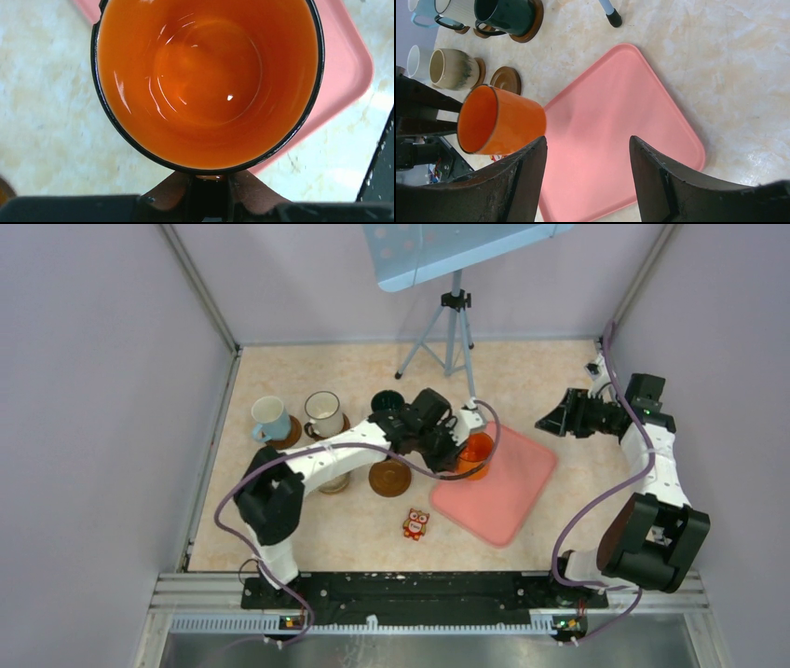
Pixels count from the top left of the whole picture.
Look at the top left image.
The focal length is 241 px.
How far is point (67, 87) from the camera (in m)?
0.233
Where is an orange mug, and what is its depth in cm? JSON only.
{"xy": [206, 84], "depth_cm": 14.3}
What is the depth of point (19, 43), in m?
0.223
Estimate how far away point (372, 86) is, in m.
0.276
